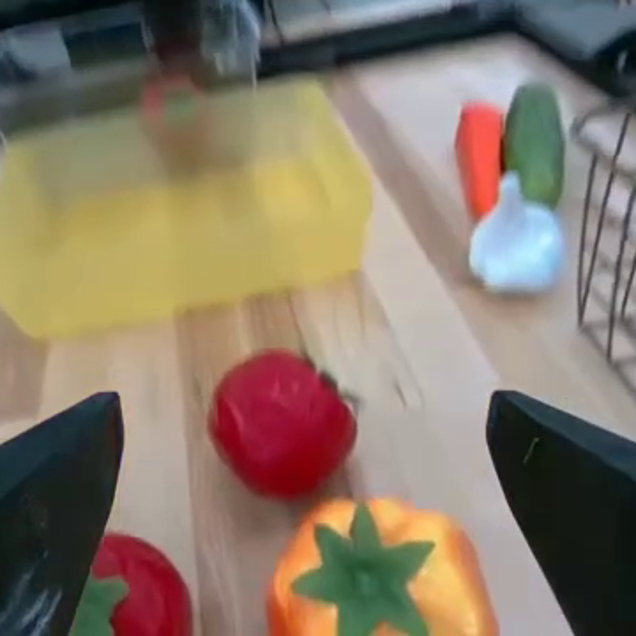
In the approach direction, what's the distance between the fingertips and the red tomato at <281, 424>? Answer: Around 11.6 cm to go.
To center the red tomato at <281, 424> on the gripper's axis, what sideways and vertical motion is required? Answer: Go 0.2 cm right and 7.0 cm down.
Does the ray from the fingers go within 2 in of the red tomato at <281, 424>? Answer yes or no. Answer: no
